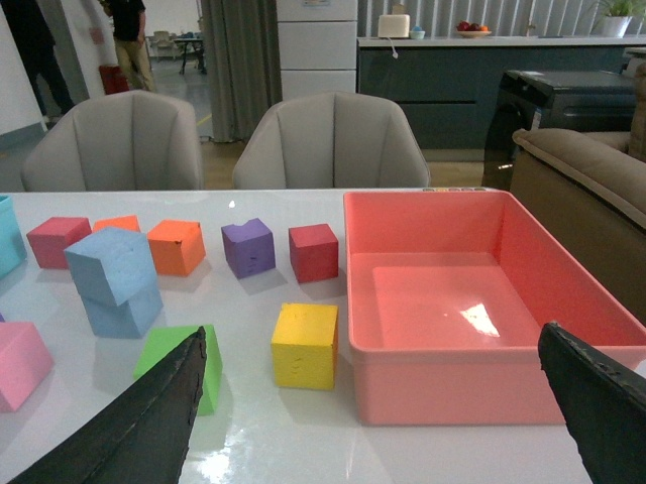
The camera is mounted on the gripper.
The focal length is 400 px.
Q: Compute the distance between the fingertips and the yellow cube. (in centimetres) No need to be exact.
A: 29
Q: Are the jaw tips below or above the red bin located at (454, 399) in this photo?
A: Above.
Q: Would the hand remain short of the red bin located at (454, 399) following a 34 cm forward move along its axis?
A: No.
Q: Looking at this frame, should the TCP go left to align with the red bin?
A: No.
